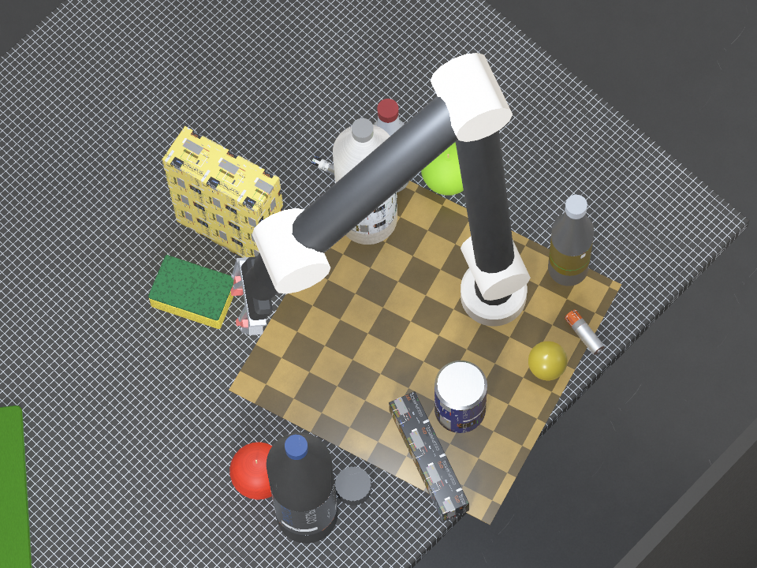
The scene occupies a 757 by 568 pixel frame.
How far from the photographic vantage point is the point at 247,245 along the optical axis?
12.190ft

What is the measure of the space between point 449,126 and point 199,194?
2.156 ft

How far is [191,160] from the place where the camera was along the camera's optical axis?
11.788ft

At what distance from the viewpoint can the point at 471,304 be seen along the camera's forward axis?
12.154ft

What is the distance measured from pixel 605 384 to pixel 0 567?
4.390 ft

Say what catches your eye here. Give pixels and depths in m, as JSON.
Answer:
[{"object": "box", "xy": [429, 457], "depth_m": 3.617}, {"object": "battery", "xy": [584, 332], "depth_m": 3.701}]

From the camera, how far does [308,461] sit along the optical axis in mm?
3367

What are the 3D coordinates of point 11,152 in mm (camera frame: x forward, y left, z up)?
(3850, 553, 198)

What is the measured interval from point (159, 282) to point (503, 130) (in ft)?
1.870

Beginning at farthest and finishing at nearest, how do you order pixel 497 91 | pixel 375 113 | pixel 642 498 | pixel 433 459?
pixel 642 498 > pixel 375 113 > pixel 433 459 > pixel 497 91

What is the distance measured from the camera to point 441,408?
3.601m

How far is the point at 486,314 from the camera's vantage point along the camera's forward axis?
3699mm

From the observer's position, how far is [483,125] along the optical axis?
307.4cm

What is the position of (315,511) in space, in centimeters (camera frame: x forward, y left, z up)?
(348.2, 8.7, -31.0)

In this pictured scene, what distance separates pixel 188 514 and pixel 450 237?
1.865ft

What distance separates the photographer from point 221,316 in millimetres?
3719

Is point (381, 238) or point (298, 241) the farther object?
point (381, 238)

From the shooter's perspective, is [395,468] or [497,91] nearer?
[497,91]
